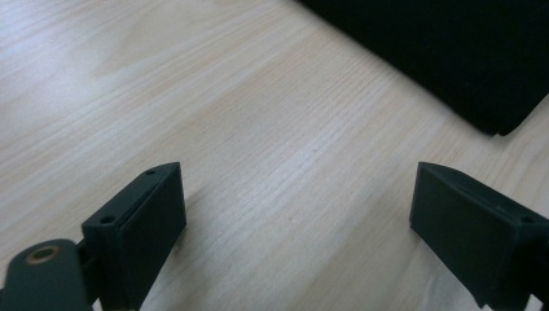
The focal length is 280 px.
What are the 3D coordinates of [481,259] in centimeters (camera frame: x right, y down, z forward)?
(4.8, 2.4, 6.5)

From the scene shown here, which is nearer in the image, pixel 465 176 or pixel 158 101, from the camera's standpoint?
pixel 465 176

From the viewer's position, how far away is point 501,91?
0.139 m

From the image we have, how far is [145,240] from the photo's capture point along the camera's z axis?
0.223ft

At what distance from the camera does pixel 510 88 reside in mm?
140

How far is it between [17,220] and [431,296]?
154 millimetres

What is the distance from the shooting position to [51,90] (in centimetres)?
13.6

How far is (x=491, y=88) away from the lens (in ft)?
0.458

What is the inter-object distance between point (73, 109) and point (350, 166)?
5.12 inches

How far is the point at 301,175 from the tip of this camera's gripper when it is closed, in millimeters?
5

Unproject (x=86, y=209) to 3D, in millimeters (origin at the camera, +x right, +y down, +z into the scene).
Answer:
(-74, 21, 109)

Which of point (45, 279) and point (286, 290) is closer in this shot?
point (45, 279)

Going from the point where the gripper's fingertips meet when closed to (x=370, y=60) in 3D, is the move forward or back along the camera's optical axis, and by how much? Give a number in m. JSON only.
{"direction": "forward", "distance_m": 0.036}

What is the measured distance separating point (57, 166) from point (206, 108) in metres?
0.067

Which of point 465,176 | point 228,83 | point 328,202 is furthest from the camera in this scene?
point 228,83

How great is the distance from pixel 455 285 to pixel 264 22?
15.5cm

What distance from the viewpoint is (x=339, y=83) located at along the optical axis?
0.142 metres

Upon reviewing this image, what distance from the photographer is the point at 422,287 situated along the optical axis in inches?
3.87

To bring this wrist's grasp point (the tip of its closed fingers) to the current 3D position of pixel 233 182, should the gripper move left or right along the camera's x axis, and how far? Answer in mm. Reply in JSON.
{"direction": "left", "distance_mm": 26}

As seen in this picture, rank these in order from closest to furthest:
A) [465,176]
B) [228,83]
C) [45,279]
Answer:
[45,279] < [465,176] < [228,83]

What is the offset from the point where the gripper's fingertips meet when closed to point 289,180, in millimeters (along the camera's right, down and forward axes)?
(-3, 3, 3)

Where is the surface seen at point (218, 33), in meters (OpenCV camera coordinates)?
(-0.032, -0.069, 0.158)

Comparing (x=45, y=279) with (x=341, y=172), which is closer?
(x=45, y=279)

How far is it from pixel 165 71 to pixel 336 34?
0.315 ft

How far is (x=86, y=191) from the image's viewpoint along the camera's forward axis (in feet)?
0.368

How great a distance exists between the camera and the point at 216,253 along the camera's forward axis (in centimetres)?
10.2

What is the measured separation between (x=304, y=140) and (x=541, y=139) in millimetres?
108
